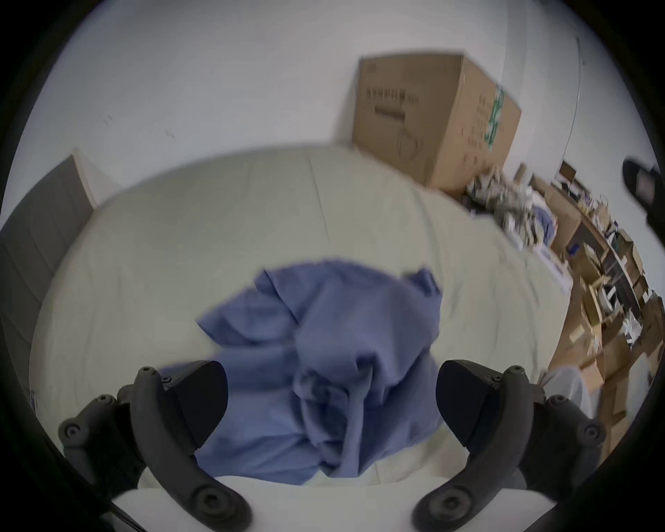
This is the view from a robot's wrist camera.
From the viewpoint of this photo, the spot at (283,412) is 15.8 cm away.
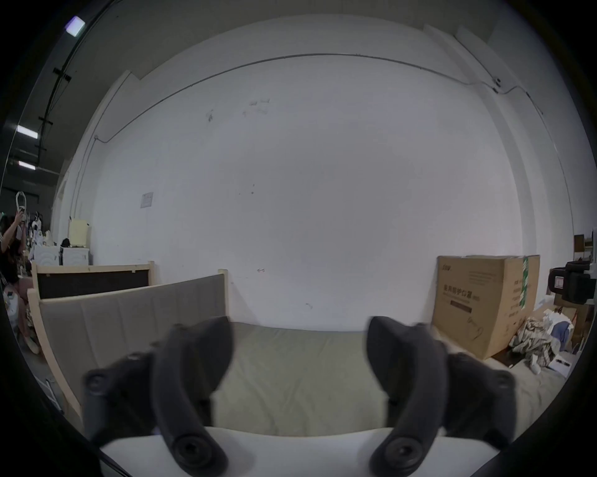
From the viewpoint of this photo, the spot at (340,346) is 85.5 cm away.
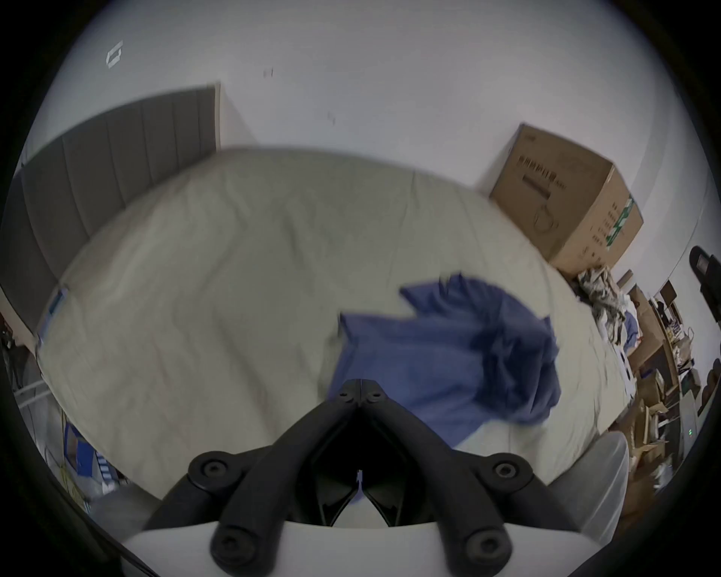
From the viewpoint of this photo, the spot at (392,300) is 31.5 cm away.
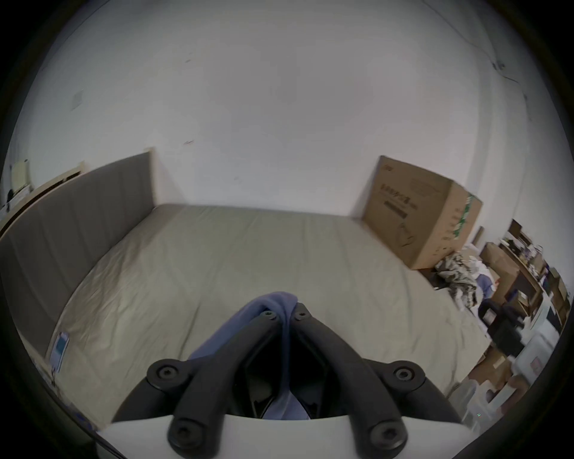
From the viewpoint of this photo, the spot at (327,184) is 109.0 cm away.
